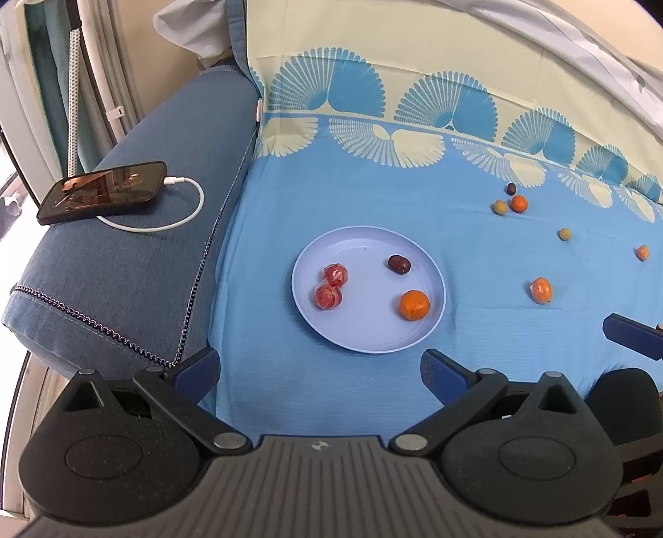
Question: How far is the pale lavender plate at 369,339 from the blue cloth at 373,199?
A) 0.450 metres
B) 0.268 metres
Answer: B)

Question: How far is the orange tangerine at 414,305 from the dark brown fruit at 399,264?
A) 0.149 metres
B) 0.073 metres
Answer: B)

Question: How far is the spot at pixel 400,133 from the yellow-green fruit at 500,207?
A) 0.985 metres
B) 0.293 metres
C) 0.538 metres
D) 0.160 metres
Answer: B)

Question: How far is the spot at pixel 154,282 from the dark small fruit at 511,189?
A) 0.646 metres
B) 2.290 metres
C) 1.216 metres
D) 0.343 metres
Answer: A)

Question: How far is the smartphone at 104,193 from the spot at pixel 477,121?
A) 0.767 metres
B) 1.554 metres
Answer: A)

Question: How far is the spot at pixel 105,288 from the spot at pixel 114,375?
A) 0.456 metres
B) 0.076 metres
C) 0.138 metres
D) 0.251 metres
Answer: B)

